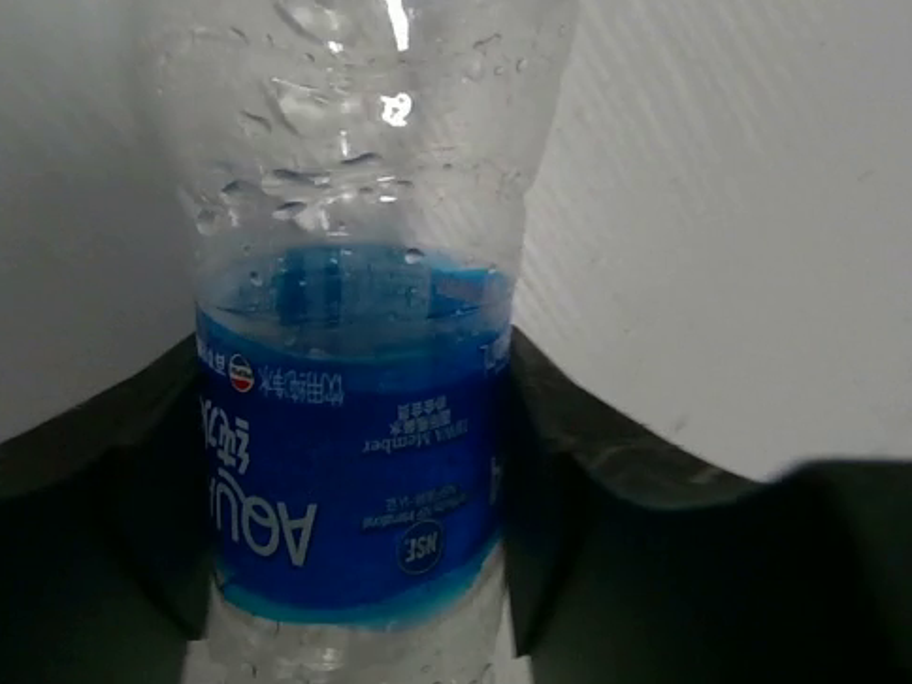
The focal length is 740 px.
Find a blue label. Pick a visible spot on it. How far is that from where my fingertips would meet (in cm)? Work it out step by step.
Where the fingertips would meet: pixel (364, 339), depth ~ 14.9 cm
Blue label: pixel (357, 470), depth ~ 10.0 cm
Forward = object depth - fingertip depth = 10.0 - 14.9 = -4.9 cm
Right of the fingertips ~ 0.1 cm
Down from the fingertips ~ 1.2 cm
Straight-line distance = sqrt(forward**2 + right**2 + down**2) = sqrt((-4.9)**2 + 0.1**2 + 1.2**2) = 5.0 cm
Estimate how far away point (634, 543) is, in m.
0.050
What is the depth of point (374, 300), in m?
0.105
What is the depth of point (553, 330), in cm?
17.3
